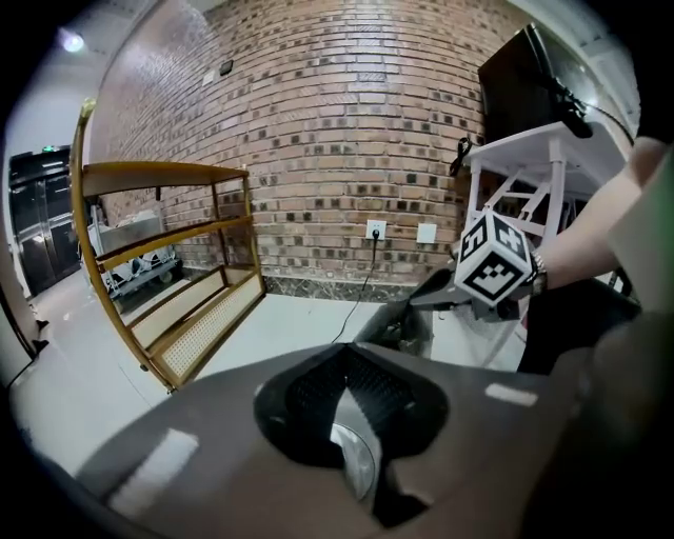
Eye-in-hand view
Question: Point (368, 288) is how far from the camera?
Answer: approximately 0.819m

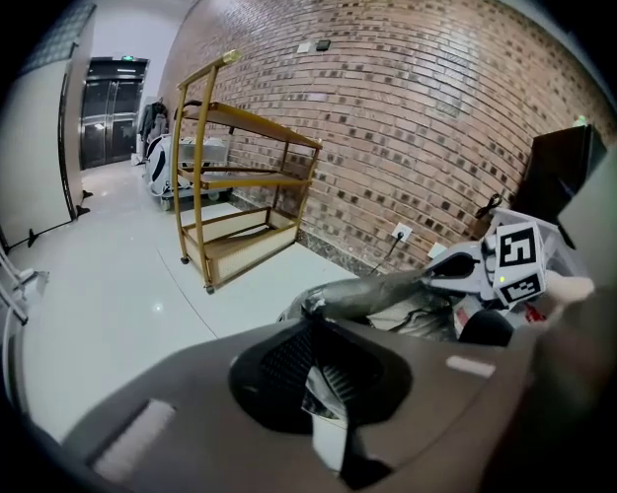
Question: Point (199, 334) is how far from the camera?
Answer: approximately 0.411m

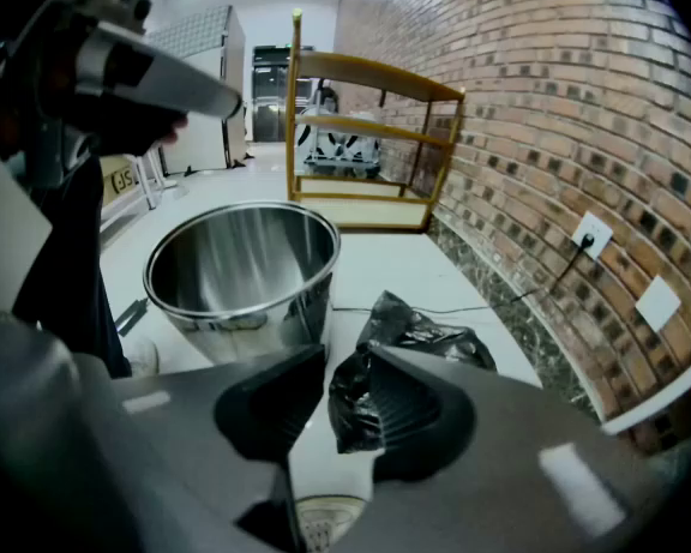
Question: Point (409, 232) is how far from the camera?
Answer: approximately 0.880m

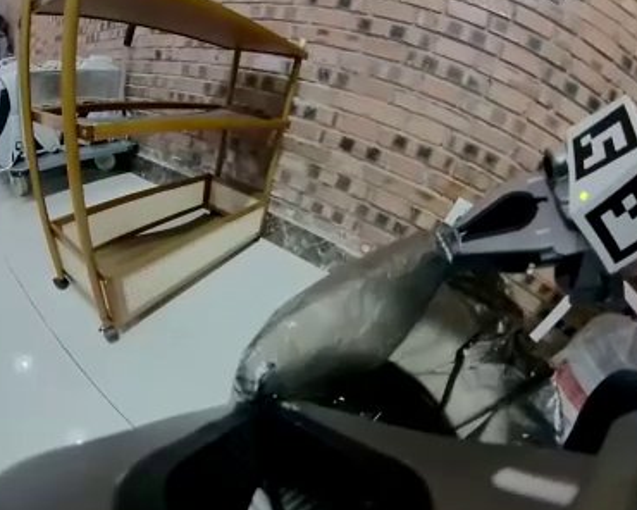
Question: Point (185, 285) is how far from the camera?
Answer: approximately 0.667m

